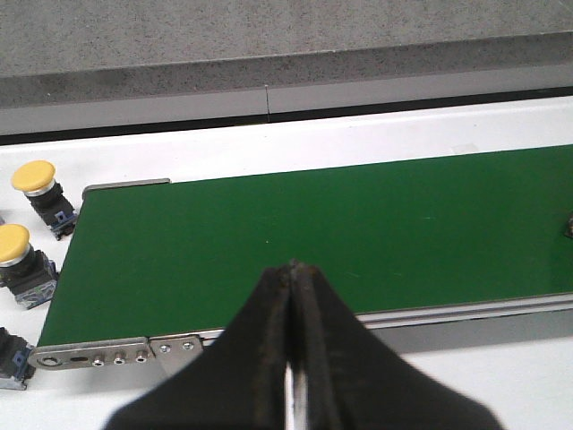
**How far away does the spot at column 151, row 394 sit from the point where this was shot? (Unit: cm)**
6 centimeters

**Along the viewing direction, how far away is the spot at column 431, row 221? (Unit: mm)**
356 millimeters

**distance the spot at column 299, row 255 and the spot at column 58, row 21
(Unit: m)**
0.47 meters

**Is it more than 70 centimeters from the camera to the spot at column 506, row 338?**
no

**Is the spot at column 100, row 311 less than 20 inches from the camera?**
yes

